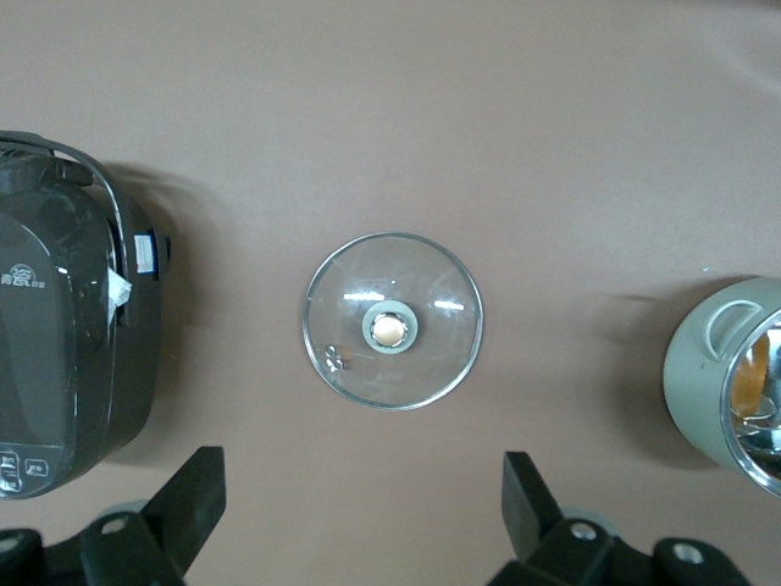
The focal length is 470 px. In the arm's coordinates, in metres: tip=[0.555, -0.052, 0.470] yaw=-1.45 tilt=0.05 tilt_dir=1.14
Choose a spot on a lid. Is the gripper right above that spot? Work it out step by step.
Lid: pixel (394, 308)
Where the gripper would land: (400, 328)
Error right in the image ~ -0.006 m
Error up in the image ~ 0.023 m
Image right, in the arm's axes = (cos(yaw), sin(yaw)) = (cos(-1.45), sin(-1.45)) = (0.121, -0.993)
Image up, in the arm's axes = (-sin(yaw), cos(yaw)) = (0.993, 0.121)
Move = error right * image right + error up * image up = -0.006 * (0.121, -0.993) + 0.023 * (0.993, 0.121) = (0.022, 0.009) m
New position = tip + move = (0.555, -0.052) + (0.022, 0.009) = (0.577, -0.043) m
Distance to move = sqrt(0.022**2 + 0.009**2) = 0.024 m
Lined up (within 0.02 m)? 0.024 >= 0.02, so no
